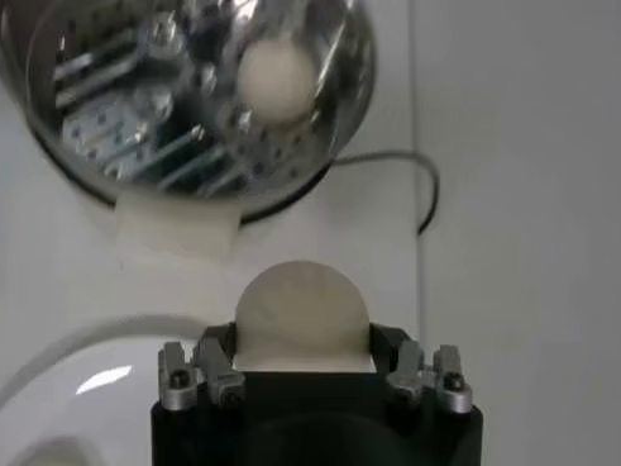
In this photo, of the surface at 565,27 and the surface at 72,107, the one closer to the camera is the surface at 72,107.
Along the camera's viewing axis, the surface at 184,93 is three hundred seventy-two millimetres out.
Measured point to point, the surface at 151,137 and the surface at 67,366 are two hundred thirty-six millimetres apart.
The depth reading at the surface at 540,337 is five hundred eighty-two millimetres.
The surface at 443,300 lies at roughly five hundred fifty-three millimetres from the camera.
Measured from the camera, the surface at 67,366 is three hundred eighty-four millimetres away.
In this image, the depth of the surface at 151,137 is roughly three hundred fifty-one millimetres.
